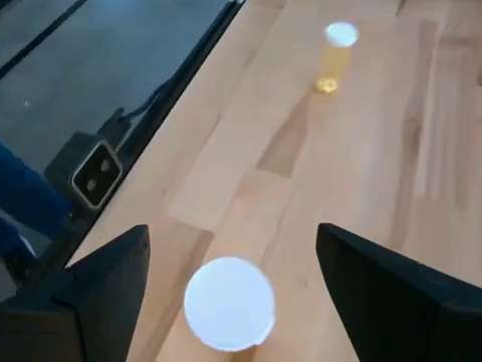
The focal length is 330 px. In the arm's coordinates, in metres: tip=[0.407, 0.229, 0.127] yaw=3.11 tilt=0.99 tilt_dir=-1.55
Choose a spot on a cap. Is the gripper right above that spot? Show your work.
Cap: at (230, 304)
Spot straight below the gripper: (239, 293)
Gap right in the image ≈ -0.004 m
Gap up in the image ≈ -0.005 m
Image right, in the arm's axes = (cos(yaw), sin(yaw)) = (cos(3.11), sin(3.11)) = (-1.000, 0.032)
Image up, in the arm's axes = (-sin(yaw), cos(yaw)) = (-0.032, -1.000)
Move = gap right * image right + gap up * image up = -0.004 * (-1.000, 0.032) + (-0.005) * (-0.032, -1.000) = (0.004, 0.005) m
New position = tip + move = (0.407, 0.229) + (0.004, 0.005) = (0.411, 0.234) m
Length of the move = sqrt(0.004^2 + 0.005^2) = 0.006 m
Lined up (within 0.02 m)? 0.006 < 0.02, so yes
